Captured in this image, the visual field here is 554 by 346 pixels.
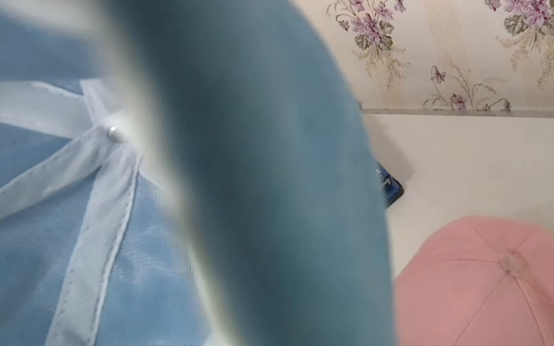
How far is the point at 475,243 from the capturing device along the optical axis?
0.252m

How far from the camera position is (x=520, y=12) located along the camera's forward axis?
1.238 ft

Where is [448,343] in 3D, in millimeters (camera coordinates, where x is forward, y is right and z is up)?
(224, 99, -91)

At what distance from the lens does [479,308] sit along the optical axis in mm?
223

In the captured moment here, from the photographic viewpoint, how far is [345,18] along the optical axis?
1.758 feet

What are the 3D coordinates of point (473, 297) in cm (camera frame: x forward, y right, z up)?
(22.8, 11.7, -7.0)

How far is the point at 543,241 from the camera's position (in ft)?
0.796

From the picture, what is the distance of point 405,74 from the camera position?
0.536 meters

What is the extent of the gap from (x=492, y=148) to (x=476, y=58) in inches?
4.26

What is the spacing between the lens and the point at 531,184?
0.368m

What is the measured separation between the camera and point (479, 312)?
22.2cm

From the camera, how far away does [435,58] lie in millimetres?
485

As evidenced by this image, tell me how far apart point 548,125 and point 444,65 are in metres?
0.147

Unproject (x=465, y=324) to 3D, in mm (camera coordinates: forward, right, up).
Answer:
(223, 109, -82)
